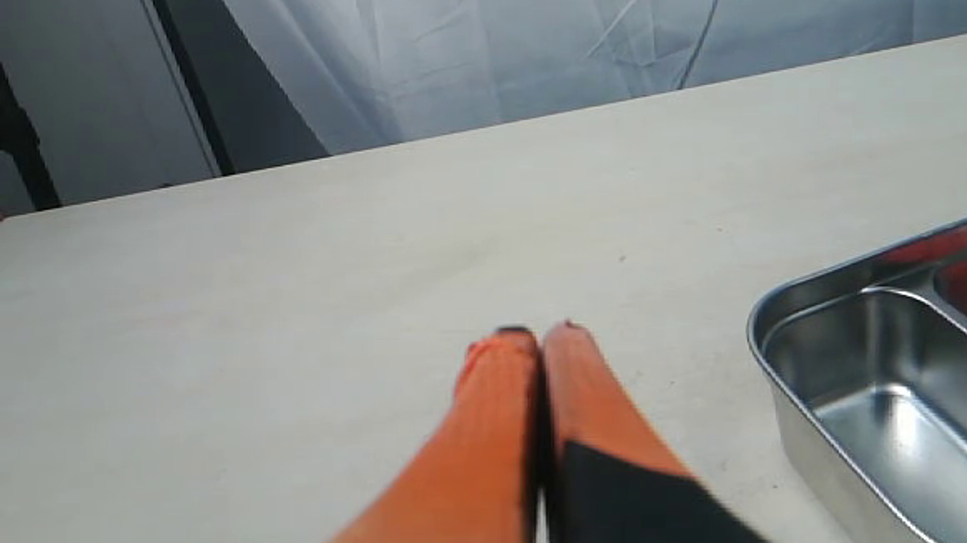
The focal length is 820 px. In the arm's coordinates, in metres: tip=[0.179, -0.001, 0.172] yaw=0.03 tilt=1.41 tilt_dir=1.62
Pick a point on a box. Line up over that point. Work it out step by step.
Box: pixel (932, 427)
Where the gripper would land: below the image
Error right in the image ≈ 0.144 m
Error up in the image ≈ 0.158 m
Image right, in the arm's axes = (cos(yaw), sin(yaw)) = (cos(0.03), sin(0.03)) = (1.000, 0.030)
Image up, in the arm's axes = (-sin(yaw), cos(yaw)) = (-0.030, 1.000)
Move = error right × image right + error up × image up = 0.144 × (1.000, 0.030) + 0.158 × (-0.030, 1.000) = (0.139, 0.162) m
Goal = tip + move = (0.179, -0.001) + (0.139, 0.162) = (0.318, 0.161) m
Distance to move = √(0.139² + 0.162²) = 0.213 m
Lined up before the move (within 0.02 m)? 0.213 ≥ 0.02, so no
